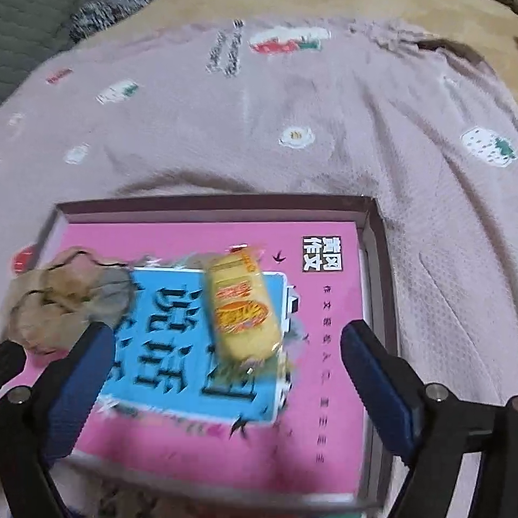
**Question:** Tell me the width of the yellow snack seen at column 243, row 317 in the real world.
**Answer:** 4.0cm

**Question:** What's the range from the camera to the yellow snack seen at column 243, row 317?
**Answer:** 21.2cm

